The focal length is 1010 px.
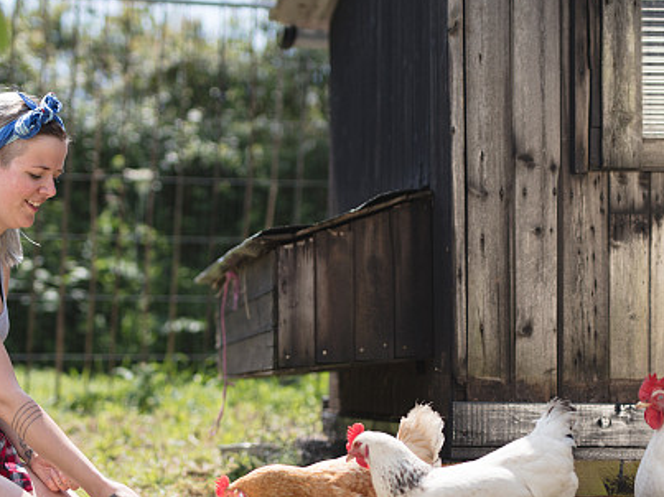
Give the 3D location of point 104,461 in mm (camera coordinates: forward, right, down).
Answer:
(6107, -1394, 1308)

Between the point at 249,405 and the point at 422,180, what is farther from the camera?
the point at 249,405

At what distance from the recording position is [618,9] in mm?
4277

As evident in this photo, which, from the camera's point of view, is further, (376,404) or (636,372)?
(376,404)

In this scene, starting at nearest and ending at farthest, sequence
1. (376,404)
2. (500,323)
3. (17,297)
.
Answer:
(500,323)
(376,404)
(17,297)

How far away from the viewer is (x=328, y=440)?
6631 mm

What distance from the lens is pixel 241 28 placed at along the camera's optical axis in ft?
43.2

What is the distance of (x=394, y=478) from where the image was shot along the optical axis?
3278 mm

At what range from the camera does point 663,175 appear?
13.9ft

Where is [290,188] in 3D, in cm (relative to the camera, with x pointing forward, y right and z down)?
(1222, -50, -72)

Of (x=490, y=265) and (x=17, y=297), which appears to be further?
(x=17, y=297)

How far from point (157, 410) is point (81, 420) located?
0.74 metres

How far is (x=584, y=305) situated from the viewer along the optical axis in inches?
165

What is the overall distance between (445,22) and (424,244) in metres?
0.93

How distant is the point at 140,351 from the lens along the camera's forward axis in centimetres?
1092

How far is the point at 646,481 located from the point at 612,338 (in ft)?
2.49

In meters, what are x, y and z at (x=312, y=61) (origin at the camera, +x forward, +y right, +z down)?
(13.22, -0.26, -2.41)

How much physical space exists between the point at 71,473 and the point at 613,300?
2.29 meters

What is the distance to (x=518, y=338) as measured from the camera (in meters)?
4.12

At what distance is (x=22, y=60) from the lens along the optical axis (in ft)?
39.3

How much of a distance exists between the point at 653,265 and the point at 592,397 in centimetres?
60

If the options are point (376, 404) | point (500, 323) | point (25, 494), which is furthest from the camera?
point (376, 404)

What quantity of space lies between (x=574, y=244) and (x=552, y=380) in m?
0.56
